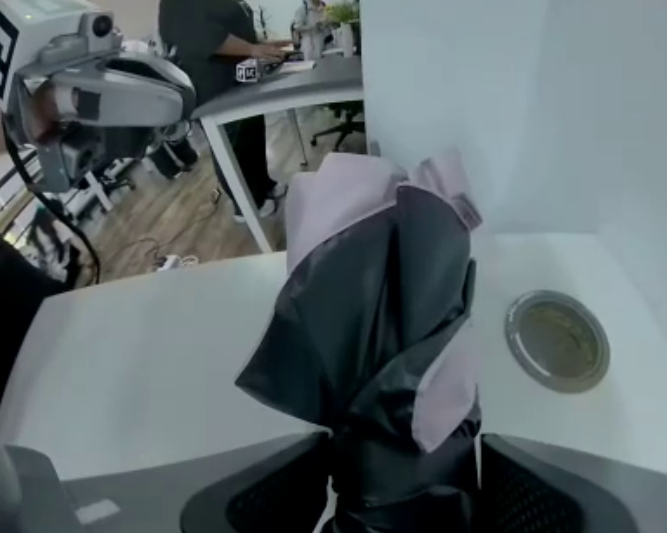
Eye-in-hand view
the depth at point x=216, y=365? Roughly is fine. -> Approximately 14 centimetres
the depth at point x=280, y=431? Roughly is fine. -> Approximately 11 centimetres
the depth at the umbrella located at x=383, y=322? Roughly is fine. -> Approximately 9 centimetres
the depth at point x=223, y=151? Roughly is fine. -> Approximately 97 centimetres
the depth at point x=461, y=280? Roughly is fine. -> Approximately 9 centimetres
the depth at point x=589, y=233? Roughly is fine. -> Approximately 15 centimetres
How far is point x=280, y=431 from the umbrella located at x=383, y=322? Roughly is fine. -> Approximately 7 centimetres
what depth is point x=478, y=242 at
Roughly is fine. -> Approximately 17 centimetres
